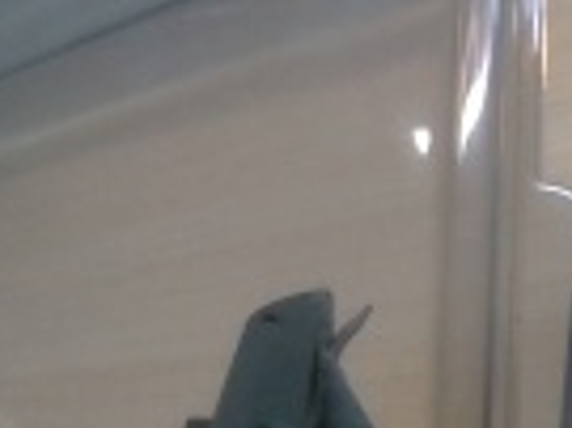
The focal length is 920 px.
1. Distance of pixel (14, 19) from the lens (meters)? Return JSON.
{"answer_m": 0.291}
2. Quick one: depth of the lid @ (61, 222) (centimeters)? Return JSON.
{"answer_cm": 26.2}
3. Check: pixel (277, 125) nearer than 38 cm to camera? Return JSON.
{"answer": true}
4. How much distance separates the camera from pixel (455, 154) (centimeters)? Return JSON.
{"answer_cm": 16.3}
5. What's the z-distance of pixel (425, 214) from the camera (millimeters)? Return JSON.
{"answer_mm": 164}
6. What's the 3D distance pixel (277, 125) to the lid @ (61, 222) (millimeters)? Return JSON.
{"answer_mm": 83}
